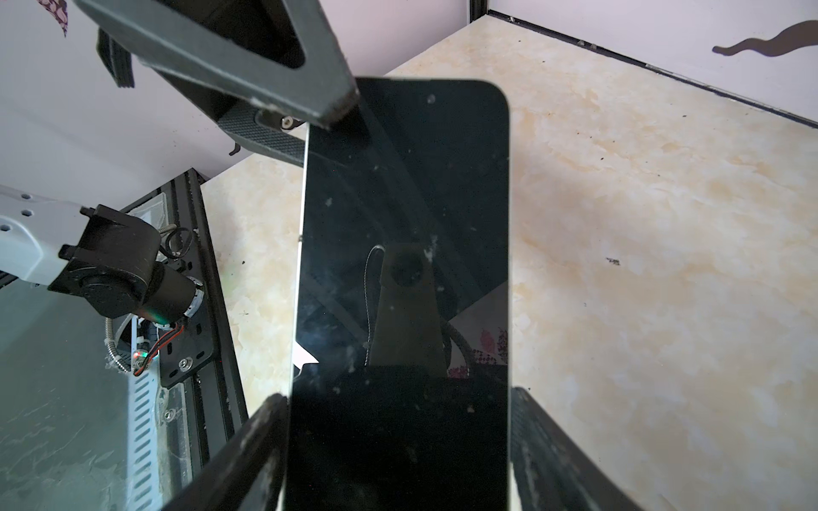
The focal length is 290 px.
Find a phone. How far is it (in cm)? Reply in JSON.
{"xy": [398, 412], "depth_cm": 8.4}
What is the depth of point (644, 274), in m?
0.291
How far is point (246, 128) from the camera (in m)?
0.133
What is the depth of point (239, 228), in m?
0.462
